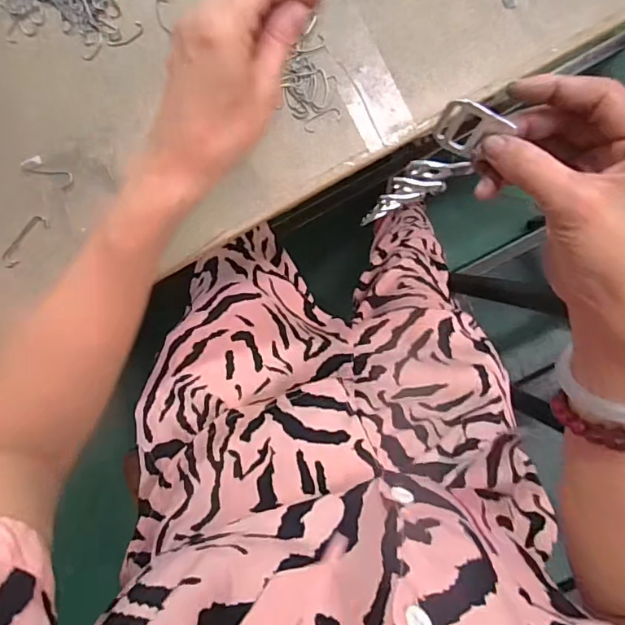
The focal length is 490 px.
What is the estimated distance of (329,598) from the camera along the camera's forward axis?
0.798ft

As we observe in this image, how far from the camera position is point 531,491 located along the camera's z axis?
438 mm

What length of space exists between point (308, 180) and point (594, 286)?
22.8cm

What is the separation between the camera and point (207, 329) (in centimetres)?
52.6

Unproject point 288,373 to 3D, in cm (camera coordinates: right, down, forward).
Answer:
(-2.6, 5.5, 49.8)

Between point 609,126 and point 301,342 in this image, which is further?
point 301,342

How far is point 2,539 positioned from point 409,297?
54.3 cm

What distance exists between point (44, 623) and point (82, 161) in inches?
12.66

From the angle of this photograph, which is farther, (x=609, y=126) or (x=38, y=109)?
(x=38, y=109)

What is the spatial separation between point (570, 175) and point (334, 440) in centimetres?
23.7

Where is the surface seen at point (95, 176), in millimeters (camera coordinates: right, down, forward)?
(-183, -116, 389)

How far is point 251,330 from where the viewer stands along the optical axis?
0.529 meters

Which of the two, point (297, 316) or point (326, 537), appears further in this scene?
point (297, 316)

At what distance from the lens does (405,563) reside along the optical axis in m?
0.227

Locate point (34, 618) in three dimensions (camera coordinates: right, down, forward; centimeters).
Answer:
(-10.7, 11.4, 19.8)

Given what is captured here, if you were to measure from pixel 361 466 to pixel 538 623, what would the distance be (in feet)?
0.441

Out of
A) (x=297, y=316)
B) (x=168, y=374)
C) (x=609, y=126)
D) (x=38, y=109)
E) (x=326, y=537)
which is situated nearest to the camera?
(x=609, y=126)

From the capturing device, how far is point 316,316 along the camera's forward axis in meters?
0.605

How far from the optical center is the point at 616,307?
0.246 meters

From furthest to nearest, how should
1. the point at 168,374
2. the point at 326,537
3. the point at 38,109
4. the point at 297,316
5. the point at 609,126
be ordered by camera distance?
the point at 297,316
the point at 168,374
the point at 38,109
the point at 326,537
the point at 609,126

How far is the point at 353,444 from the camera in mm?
374

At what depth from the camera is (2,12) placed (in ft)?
1.212

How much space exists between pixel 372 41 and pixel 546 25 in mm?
145
